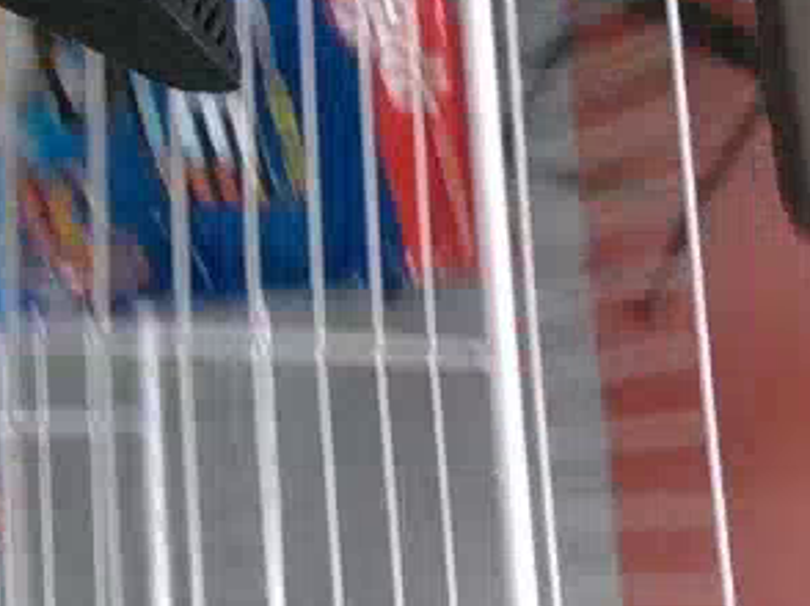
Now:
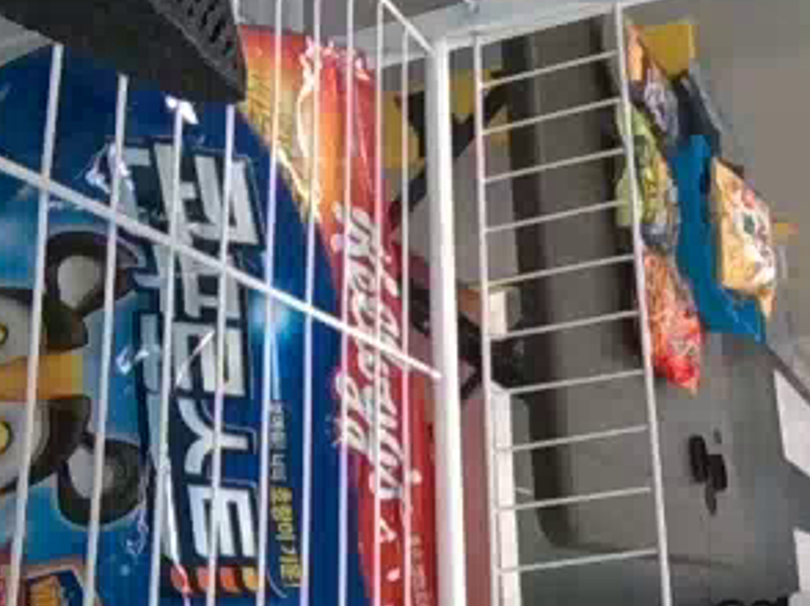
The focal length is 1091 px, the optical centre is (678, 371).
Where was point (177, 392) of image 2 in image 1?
out of view
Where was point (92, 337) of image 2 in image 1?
out of view
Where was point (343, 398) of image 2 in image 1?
out of view
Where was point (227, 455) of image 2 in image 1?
hidden
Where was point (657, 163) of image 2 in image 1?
out of view
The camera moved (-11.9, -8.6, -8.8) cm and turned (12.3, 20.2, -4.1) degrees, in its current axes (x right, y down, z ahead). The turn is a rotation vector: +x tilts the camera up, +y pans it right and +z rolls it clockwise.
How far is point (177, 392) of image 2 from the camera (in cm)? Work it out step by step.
Same point in image 1: out of view, so can't triangulate
Depth ~ 40.9 cm
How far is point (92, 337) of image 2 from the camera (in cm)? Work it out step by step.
Same point in image 1: out of view, so can't triangulate
Depth ~ 40.2 cm
